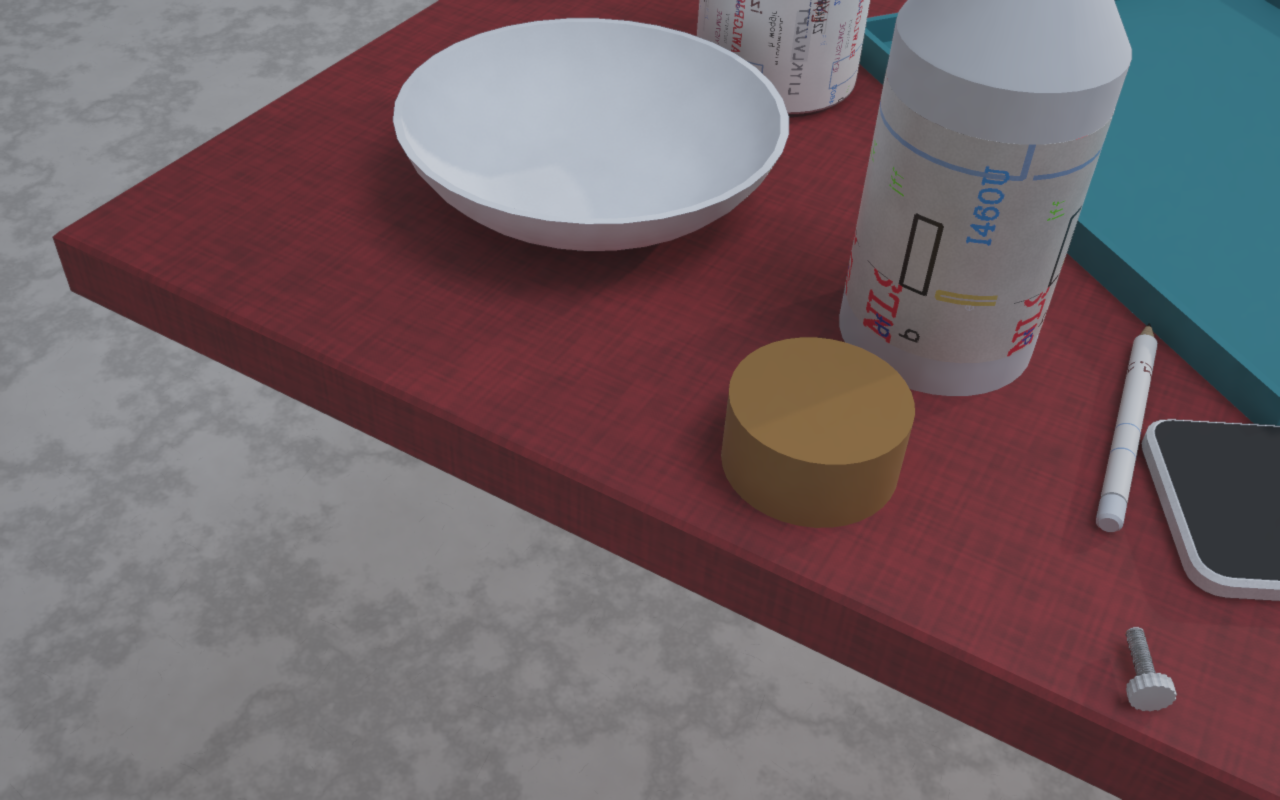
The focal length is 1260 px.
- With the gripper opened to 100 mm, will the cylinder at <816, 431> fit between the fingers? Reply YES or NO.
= YES
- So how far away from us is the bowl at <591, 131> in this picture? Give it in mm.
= 533
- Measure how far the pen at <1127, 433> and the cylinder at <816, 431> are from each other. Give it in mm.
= 110
